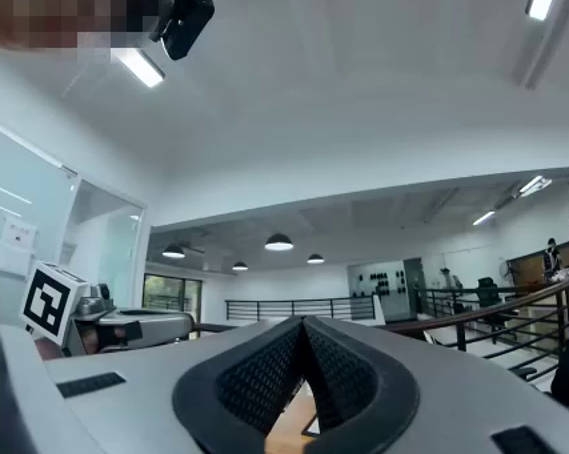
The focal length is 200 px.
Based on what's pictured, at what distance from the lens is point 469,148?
1.44 meters

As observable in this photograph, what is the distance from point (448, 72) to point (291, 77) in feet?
6.82

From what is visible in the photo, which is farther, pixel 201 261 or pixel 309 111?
pixel 201 261

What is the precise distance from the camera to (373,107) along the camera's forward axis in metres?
1.96

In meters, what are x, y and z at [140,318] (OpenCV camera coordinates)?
(-0.166, 0.106, 0.200)

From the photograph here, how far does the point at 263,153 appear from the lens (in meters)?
2.28

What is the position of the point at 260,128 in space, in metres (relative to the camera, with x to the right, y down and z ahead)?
(-0.331, -1.266, 2.436)

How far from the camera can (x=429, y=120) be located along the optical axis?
1.68 metres

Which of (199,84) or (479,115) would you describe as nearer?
(479,115)

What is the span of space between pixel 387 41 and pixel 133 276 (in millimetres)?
4064

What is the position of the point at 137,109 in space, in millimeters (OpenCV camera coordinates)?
(-2078, -1569, 2254)

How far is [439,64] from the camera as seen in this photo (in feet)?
5.28

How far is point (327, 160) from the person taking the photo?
1.95 metres

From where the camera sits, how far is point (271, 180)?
6.938ft

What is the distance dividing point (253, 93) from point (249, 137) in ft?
2.00

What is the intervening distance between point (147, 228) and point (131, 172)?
0.76 meters

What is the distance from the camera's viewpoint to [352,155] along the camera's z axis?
187.1cm

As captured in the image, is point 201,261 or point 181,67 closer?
point 181,67

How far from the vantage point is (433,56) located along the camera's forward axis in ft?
5.06

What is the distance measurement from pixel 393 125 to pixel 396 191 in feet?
2.53

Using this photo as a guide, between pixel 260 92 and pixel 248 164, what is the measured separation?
3.347 feet
